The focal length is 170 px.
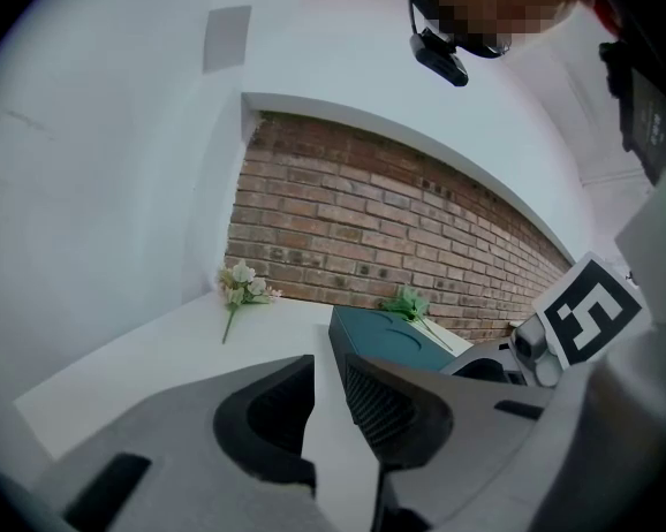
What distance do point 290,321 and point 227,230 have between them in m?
0.40

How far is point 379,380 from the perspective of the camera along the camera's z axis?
0.232ft

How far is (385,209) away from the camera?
0.64 m

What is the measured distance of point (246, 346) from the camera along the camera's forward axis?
0.26m

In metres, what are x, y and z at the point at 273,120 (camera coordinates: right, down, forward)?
(-0.227, -0.572, 0.544)

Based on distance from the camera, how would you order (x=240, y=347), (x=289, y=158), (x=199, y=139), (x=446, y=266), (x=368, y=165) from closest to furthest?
(x=240, y=347) < (x=199, y=139) < (x=289, y=158) < (x=368, y=165) < (x=446, y=266)

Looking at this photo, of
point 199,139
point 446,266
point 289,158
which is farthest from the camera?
point 446,266

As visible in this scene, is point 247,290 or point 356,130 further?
point 356,130

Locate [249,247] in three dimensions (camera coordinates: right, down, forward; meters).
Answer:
(-0.288, -0.067, 0.562)

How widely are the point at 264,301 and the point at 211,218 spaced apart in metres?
0.30

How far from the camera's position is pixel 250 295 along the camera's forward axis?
43.8 centimetres

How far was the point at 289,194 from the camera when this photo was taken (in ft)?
1.89

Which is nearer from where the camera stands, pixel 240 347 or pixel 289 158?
pixel 240 347

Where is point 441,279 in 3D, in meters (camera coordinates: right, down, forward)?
(0.482, 0.057, 0.699)

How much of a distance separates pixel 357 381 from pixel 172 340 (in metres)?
0.30

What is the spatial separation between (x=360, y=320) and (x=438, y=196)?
0.69 metres

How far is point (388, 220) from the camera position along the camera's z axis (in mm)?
642

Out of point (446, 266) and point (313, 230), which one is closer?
point (313, 230)

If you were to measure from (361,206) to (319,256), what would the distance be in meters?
0.24

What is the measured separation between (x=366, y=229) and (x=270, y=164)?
0.43 meters

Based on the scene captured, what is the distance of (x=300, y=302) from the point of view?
580mm

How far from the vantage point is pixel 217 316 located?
33.3cm

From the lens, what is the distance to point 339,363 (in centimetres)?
25.6
